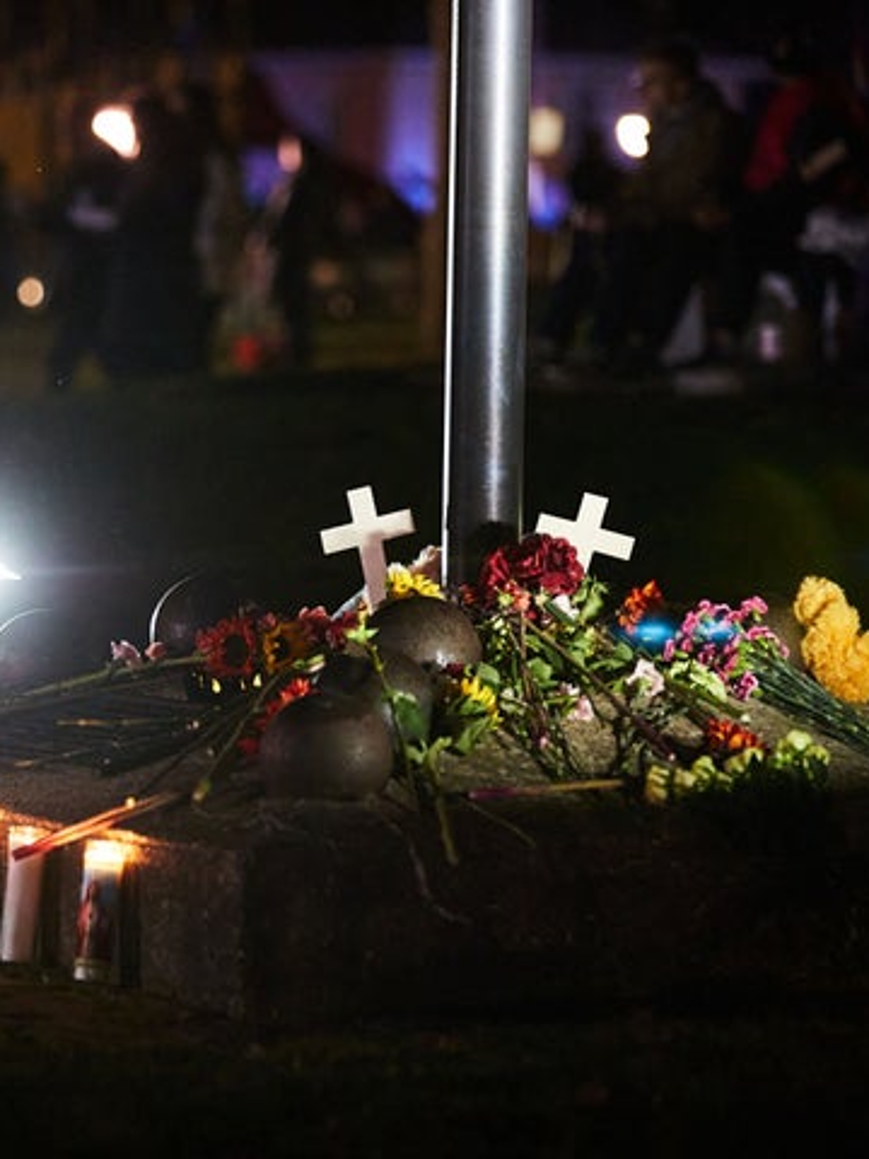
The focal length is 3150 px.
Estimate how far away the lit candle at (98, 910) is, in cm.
733.6
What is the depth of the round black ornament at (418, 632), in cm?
800.4
